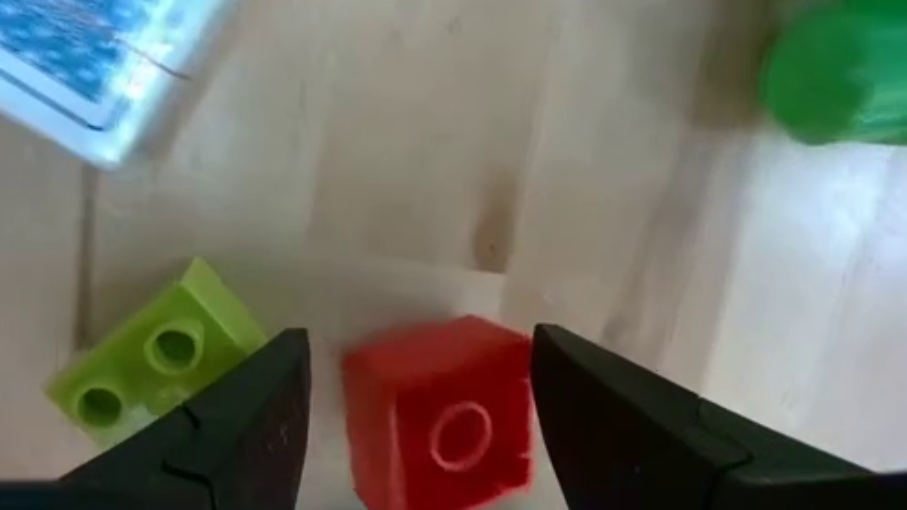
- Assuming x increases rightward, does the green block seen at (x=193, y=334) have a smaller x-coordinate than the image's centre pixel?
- yes
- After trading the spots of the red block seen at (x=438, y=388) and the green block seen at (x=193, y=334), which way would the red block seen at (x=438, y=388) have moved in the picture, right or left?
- left
